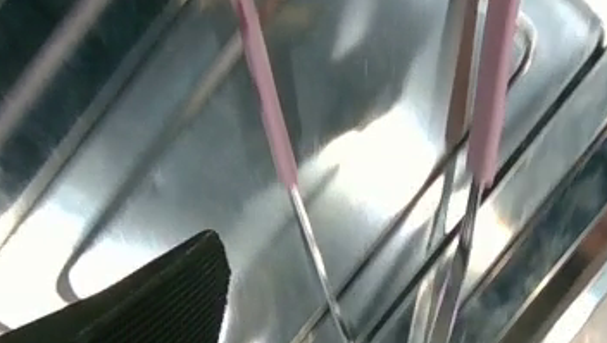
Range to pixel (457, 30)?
26.5 cm

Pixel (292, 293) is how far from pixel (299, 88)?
7.8 cm

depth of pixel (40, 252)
27.6 cm

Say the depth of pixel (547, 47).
26.9 cm

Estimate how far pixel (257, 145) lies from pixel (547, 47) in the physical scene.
11.3 cm

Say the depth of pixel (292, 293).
28.7 cm

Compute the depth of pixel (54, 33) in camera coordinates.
25.7 cm

